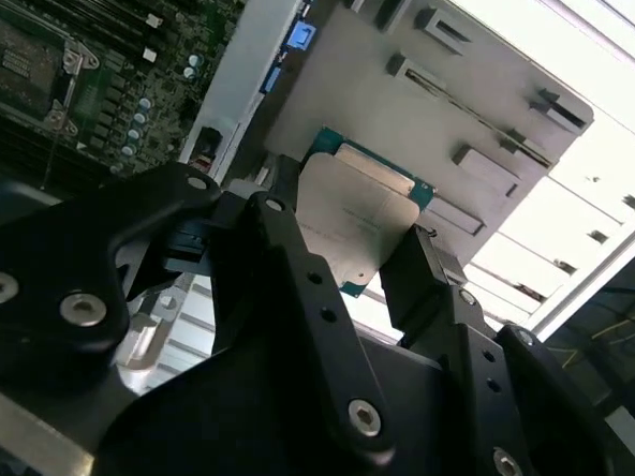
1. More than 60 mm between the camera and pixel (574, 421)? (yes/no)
Yes.
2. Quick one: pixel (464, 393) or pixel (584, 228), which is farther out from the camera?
Pixel (584, 228).
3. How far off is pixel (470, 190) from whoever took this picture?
356 mm.
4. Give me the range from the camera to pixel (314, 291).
82 mm.
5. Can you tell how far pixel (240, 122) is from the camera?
174 mm.
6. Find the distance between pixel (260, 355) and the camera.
75 mm.
